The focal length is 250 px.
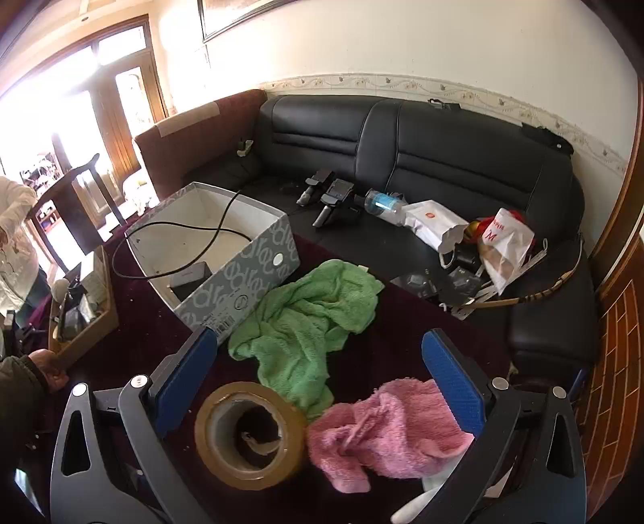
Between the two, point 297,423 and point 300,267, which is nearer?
point 297,423

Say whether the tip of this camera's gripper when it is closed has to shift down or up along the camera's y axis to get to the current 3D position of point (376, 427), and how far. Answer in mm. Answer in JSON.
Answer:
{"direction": "down", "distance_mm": 102}

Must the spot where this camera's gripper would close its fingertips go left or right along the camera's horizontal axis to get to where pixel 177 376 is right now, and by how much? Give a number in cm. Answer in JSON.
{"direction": "left", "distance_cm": 5.3}

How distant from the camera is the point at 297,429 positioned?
17.9cm

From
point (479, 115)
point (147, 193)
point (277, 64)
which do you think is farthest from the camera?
point (147, 193)

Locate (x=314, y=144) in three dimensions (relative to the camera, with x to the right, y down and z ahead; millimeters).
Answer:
(-26, -649, 1265)

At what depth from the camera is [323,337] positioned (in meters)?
0.280

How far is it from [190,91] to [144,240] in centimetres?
276.3

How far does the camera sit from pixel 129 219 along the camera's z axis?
4.302 ft

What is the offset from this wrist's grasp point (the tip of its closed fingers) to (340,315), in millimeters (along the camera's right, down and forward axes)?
(25, 28, 168)

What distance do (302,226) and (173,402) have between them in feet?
3.189

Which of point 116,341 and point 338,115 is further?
point 338,115

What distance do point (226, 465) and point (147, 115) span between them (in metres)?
3.762

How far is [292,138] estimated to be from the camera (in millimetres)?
1339

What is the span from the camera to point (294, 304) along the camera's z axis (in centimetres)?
32.0

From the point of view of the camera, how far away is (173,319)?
1.119 ft

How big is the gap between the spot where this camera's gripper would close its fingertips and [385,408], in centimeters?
11.2

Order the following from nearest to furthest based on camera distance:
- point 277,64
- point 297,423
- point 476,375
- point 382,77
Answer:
1. point 476,375
2. point 297,423
3. point 382,77
4. point 277,64

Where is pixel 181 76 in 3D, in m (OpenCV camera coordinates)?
(-1.632, -2.192, 1.967)

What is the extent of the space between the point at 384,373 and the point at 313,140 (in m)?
1.287

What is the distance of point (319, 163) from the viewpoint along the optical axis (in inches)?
50.01

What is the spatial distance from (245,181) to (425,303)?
4.546 ft

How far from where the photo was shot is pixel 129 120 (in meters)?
2.117

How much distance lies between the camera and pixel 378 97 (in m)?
1.041

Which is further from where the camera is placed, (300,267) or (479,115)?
(479,115)

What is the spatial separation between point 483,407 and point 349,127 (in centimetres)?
126.3

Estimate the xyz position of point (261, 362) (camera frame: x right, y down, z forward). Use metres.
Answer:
(-0.067, 0.117, 0.267)
